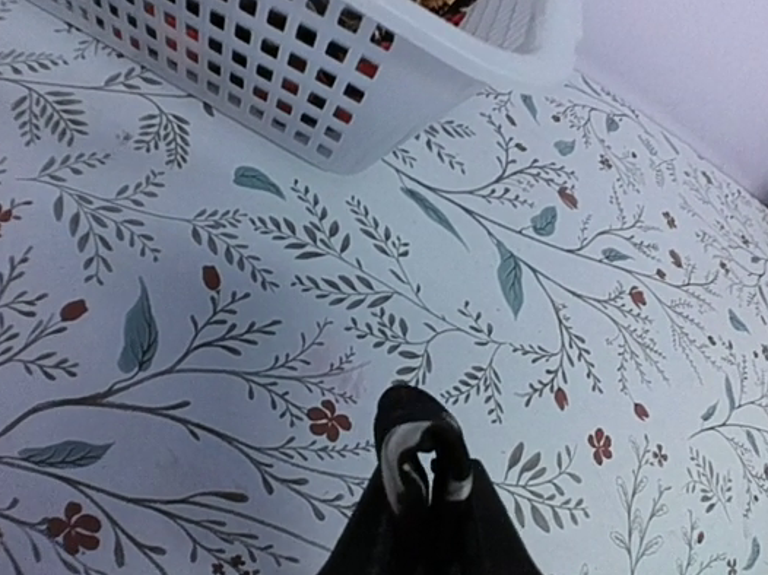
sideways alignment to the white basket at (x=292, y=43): Left by 1.7 inches
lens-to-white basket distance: 5.6 inches
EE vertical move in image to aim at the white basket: Up
